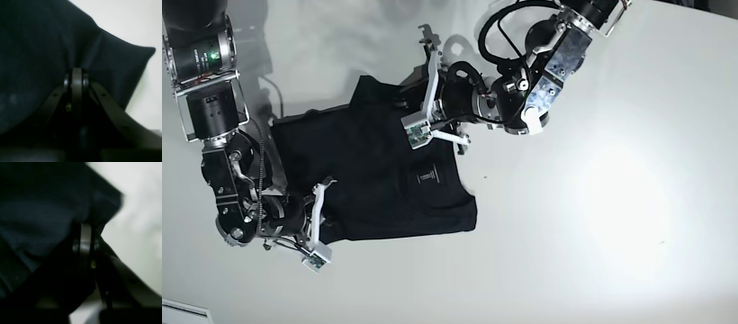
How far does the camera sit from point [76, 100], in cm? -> around 9.3 cm
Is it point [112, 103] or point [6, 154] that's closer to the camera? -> point [6, 154]
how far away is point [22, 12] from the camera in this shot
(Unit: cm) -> around 16.6 cm
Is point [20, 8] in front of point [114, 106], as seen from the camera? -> no
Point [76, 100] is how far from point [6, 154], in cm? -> around 6.2 cm
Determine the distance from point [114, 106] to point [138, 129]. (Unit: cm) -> around 1.9 cm
